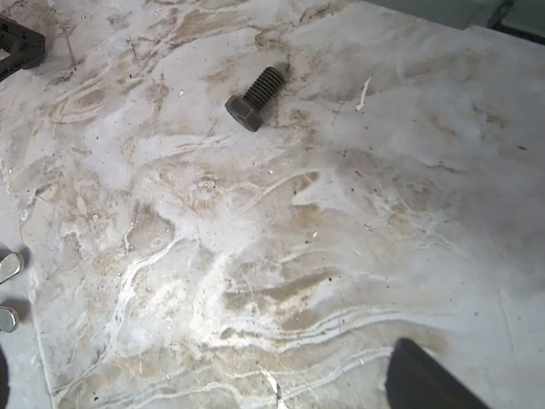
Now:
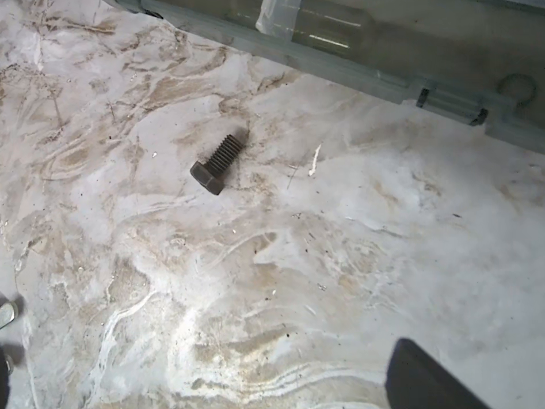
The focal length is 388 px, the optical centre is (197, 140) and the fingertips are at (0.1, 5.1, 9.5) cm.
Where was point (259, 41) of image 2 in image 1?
out of view
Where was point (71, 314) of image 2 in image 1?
[84, 264]
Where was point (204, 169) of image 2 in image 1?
[243, 101]
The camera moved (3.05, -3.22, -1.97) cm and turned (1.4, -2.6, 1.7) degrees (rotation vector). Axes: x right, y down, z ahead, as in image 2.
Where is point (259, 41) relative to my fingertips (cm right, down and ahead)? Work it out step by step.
Same point in image 1: out of view, so can't triangulate
Depth by eye ~ 20.0 cm
Right of the camera ~ 3.2 cm
Down from the camera ~ -4.7 cm
From the fingertips = (right, down, depth) - fingertips = (3.2, -4.7, 20.0) - (0.1, 5.1, 9.5) = (3.1, -9.8, 10.5) cm
Between the fingers? no
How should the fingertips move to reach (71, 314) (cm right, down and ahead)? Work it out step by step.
Same point in image 1: (84, 264)
Lens distortion: small, but non-square pixels can throw off triangulation
Depth by eye ~ 29.0 cm
Right of the camera ~ -9.4 cm
Down from the camera ~ 12.1 cm
From the fingertips = (right, down, depth) - fingertips = (-9.4, 12.1, 29.0) - (0.1, 5.1, 9.5) = (-9.5, 7.0, 19.5) cm
Between the fingers? no
